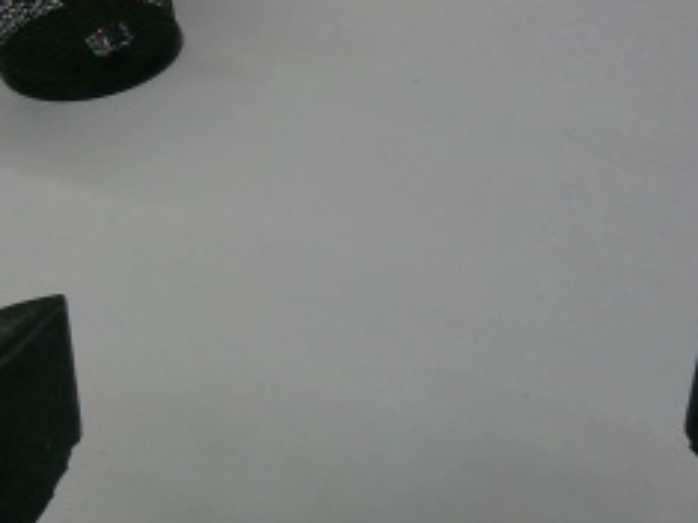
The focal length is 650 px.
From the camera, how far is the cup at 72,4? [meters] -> 0.245 m
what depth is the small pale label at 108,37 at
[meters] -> 0.258 m
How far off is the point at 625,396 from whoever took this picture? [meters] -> 0.167 m
